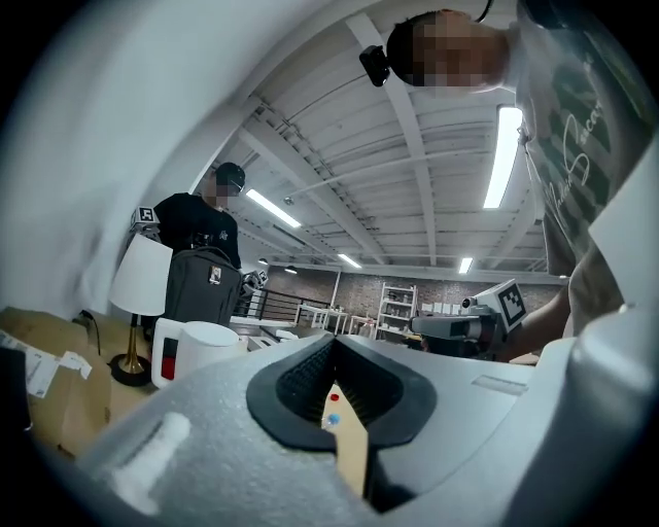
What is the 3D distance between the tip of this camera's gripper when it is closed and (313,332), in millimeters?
1548

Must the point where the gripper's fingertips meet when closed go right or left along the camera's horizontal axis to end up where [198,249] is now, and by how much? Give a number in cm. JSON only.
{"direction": "left", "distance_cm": 49.0}

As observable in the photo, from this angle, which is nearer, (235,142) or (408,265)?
(235,142)

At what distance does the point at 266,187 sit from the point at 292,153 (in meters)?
1.350

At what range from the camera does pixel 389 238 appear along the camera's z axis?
397.0 centimetres

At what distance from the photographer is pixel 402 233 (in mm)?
3575

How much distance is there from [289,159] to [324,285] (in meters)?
4.244

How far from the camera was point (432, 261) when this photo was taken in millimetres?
3887

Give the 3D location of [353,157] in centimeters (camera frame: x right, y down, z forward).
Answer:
(31.2, -142.4, 195.0)

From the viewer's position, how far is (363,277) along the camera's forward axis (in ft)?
16.584

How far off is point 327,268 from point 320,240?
106.3 cm

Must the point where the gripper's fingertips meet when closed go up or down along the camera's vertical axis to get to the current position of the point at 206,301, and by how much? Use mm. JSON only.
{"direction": "down", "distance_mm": 94}

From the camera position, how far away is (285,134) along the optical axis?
1.723 meters

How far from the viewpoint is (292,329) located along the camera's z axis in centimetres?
139.3

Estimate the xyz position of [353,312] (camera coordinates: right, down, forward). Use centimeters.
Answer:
(73.1, 175.0, 492.7)

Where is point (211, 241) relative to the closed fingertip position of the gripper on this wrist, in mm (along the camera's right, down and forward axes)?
(-623, -145, 572)

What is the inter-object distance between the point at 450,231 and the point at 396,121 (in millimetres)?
2563

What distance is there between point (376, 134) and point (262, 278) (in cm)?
196.2

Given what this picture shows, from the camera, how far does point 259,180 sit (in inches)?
110.01

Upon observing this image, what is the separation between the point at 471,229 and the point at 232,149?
15.446ft

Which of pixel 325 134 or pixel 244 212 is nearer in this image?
pixel 325 134

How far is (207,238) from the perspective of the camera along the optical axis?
65.5 centimetres

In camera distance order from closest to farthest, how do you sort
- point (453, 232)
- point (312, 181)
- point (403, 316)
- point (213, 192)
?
point (213, 192) < point (312, 181) < point (453, 232) < point (403, 316)

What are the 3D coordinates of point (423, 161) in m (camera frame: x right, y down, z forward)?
(1.022, -1.090, 1.409)

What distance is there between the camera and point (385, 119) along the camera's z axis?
1.302m

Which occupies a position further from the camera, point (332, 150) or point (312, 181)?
point (312, 181)

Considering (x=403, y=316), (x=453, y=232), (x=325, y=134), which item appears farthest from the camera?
(x=403, y=316)
